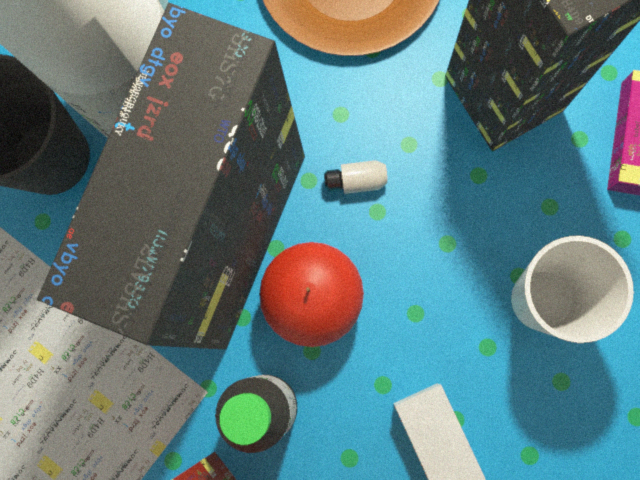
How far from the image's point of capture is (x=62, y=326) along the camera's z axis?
59.8 cm

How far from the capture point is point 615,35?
0.442 m

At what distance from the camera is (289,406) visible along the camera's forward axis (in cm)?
51.5

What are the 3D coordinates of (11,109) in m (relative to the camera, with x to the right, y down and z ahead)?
(-0.234, -0.099, 0.586)

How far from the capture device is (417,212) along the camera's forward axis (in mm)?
598

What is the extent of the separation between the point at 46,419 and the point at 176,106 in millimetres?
320

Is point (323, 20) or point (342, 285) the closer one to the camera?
point (342, 285)

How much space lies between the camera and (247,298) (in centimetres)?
59.3

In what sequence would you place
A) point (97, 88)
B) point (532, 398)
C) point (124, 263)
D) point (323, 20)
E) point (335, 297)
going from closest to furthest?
1. point (124, 263)
2. point (97, 88)
3. point (335, 297)
4. point (532, 398)
5. point (323, 20)

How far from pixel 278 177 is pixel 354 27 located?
162 millimetres

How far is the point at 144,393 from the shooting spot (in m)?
0.587

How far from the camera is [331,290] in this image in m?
0.525

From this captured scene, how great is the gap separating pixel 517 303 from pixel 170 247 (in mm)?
278

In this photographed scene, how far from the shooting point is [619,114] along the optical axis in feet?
1.951

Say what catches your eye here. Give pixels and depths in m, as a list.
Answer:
- box [183, 189]: 0.375 m
- plug [357, 177]: 0.582 m

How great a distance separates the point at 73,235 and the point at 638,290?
0.417 m

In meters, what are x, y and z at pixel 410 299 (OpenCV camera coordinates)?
(0.069, 0.045, 0.588)

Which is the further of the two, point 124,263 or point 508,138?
point 508,138
